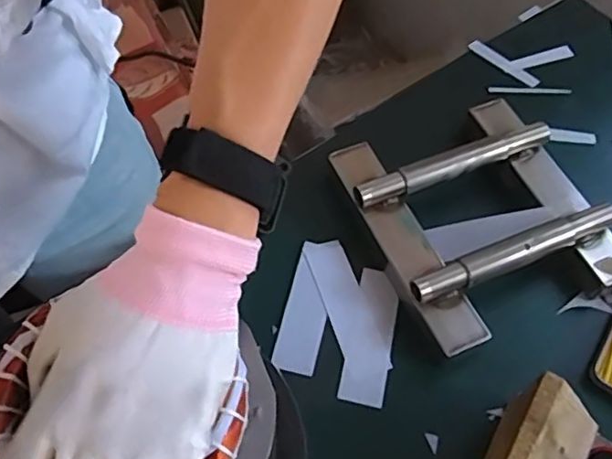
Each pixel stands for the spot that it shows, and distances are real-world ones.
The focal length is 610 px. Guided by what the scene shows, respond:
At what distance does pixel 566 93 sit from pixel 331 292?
319 millimetres

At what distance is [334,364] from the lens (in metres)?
0.450

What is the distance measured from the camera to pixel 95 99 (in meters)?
0.431

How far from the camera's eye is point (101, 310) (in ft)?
0.890

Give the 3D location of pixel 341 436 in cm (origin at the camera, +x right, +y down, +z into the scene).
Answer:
(2.4, 14.5, 42.0)

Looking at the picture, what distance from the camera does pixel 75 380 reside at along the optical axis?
0.254m

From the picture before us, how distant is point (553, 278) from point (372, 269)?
0.150 metres

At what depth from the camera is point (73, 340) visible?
26.8 cm

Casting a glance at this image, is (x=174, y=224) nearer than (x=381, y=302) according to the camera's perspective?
Yes

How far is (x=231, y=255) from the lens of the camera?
0.280 meters

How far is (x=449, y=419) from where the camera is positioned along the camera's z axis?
43.2 centimetres

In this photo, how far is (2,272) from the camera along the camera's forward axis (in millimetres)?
385

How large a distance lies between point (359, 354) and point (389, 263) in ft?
0.250

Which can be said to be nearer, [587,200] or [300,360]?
[300,360]

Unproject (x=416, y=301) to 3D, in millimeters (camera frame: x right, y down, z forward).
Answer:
(81, 54, 449)

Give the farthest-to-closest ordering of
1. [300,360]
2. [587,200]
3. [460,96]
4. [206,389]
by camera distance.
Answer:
[460,96] > [587,200] > [300,360] > [206,389]

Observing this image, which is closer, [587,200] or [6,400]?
[6,400]

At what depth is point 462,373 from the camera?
0.451 m

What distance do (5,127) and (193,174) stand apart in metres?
0.151

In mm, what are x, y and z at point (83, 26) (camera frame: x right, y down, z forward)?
(-147, -134, 402)

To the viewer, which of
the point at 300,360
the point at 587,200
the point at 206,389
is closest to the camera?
the point at 206,389

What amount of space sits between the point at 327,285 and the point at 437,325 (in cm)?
9.1

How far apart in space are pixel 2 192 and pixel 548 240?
382mm
